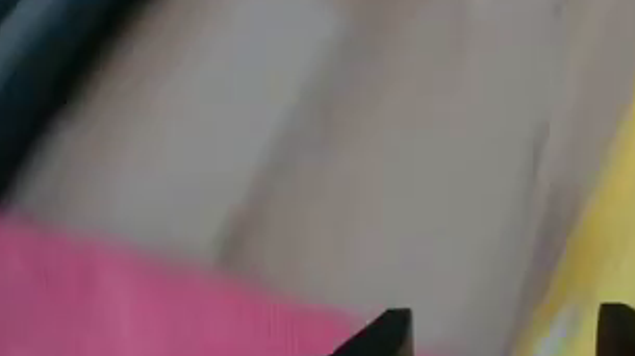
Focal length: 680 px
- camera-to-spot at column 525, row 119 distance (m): 0.22
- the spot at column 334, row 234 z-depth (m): 0.23
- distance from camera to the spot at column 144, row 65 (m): 0.29
